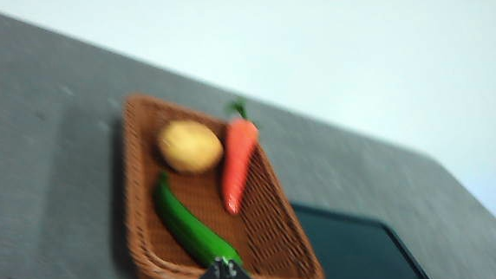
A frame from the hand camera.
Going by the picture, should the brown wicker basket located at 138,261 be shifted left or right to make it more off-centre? left
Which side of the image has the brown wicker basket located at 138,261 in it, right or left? left
